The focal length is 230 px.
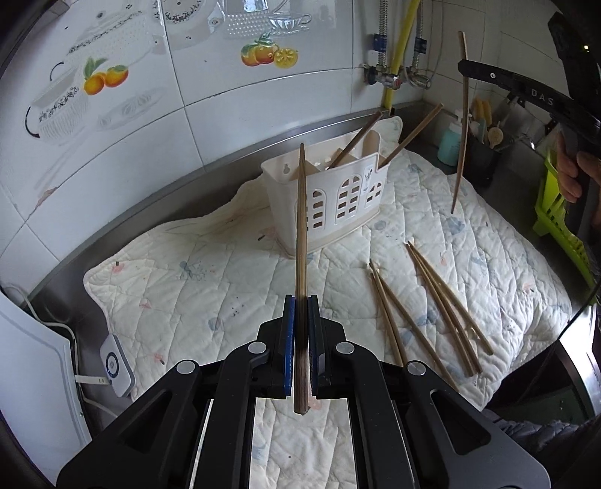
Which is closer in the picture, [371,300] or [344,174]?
[344,174]

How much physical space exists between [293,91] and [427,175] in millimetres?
353

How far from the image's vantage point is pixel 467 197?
0.423 meters

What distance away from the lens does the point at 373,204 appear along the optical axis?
379 mm

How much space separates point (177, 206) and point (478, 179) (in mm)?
698

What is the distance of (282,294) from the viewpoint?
12.62 inches

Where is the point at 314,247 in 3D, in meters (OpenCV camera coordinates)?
(0.018, 0.007, 0.360)

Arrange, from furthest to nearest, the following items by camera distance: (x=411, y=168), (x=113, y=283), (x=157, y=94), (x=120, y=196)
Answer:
(x=411, y=168) → (x=113, y=283) → (x=120, y=196) → (x=157, y=94)

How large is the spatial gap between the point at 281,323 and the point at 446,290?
30.9cm

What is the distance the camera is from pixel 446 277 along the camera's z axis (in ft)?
1.039

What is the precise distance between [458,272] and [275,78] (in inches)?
17.32

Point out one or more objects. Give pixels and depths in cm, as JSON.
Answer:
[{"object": "quilted cloth", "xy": [180, 271], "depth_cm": 34.9}, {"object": "white plastic utensil holder", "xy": [330, 202], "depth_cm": 30.4}, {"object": "single brown chopstick", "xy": [301, 240], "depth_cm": 15.9}]

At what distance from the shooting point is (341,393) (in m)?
0.068

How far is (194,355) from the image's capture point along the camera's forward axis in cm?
26.5

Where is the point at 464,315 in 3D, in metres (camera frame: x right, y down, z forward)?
(0.243, 0.109, 0.274)

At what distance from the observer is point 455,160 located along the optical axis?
19.84 inches

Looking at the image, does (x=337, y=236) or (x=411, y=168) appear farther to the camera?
(x=411, y=168)

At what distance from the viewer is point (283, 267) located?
349 mm
